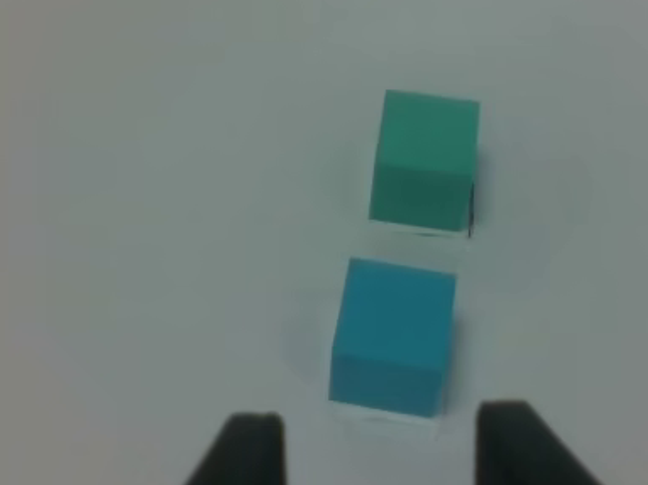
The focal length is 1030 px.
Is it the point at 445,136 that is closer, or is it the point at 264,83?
the point at 445,136

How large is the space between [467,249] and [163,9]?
0.204 meters

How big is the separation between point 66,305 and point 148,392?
0.172 feet

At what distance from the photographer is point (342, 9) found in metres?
0.525

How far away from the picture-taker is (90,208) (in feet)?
1.454

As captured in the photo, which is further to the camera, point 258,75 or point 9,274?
point 258,75

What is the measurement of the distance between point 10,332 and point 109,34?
0.171m

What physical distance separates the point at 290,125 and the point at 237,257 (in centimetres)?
7.8

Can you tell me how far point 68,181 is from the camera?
1.483 feet

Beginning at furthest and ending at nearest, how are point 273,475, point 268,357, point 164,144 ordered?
point 164,144 > point 268,357 > point 273,475

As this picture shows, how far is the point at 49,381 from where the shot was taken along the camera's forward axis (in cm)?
39.5

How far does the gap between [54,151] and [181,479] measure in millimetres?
168

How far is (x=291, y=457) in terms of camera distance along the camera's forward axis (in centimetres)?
38.0

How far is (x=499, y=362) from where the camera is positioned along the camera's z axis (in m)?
0.407

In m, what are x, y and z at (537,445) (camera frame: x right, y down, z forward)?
(0.021, 0.020, 0.105)

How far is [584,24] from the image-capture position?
1.723 ft

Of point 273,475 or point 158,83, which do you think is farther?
point 158,83

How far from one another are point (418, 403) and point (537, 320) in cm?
6.9

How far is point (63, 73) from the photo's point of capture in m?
0.490

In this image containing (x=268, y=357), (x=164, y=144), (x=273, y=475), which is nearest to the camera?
(x=273, y=475)

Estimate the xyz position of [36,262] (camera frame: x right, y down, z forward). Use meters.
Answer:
(-0.118, 0.008, 0.426)

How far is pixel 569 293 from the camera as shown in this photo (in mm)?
428

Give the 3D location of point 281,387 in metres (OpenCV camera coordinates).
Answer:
(-0.016, 0.056, 0.397)
